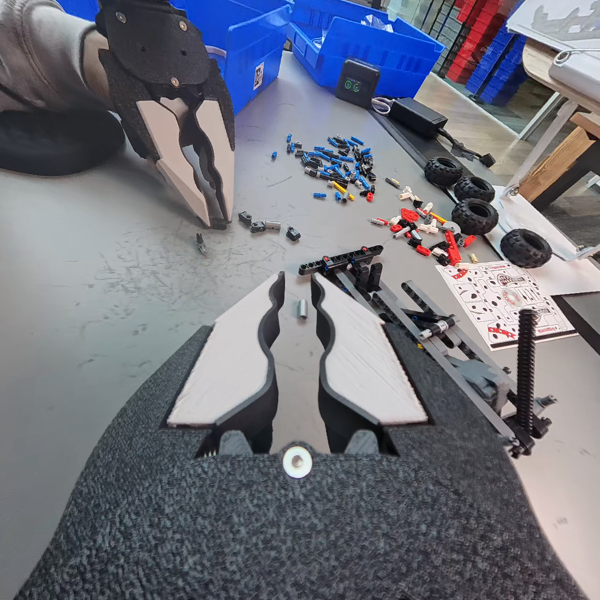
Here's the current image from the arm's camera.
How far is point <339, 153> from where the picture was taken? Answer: about 39.2cm
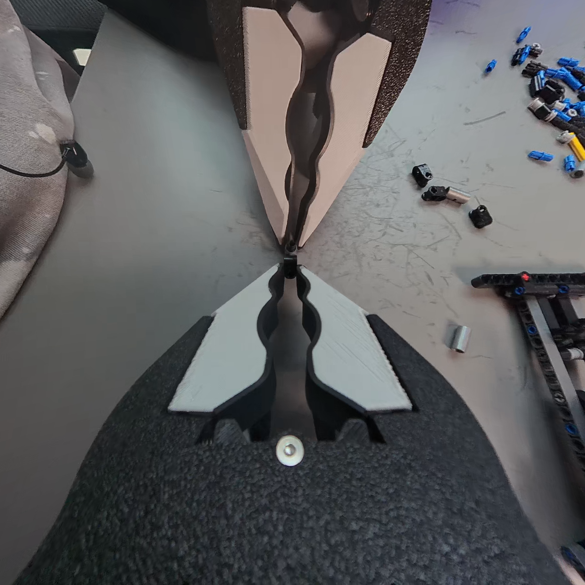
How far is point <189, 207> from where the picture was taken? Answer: about 16.3cm
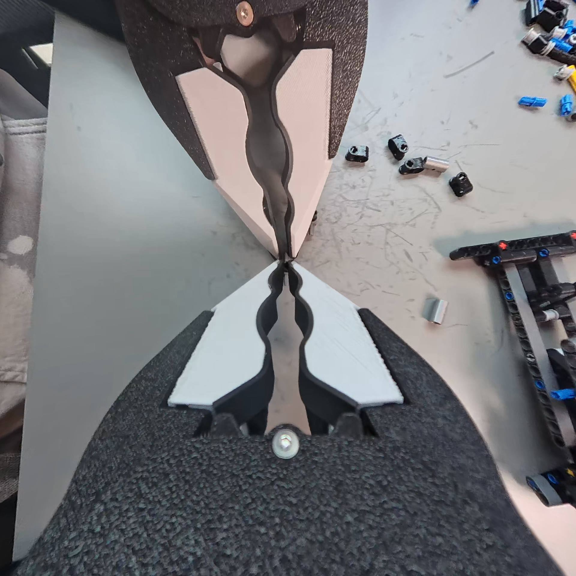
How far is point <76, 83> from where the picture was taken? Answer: about 17.8cm
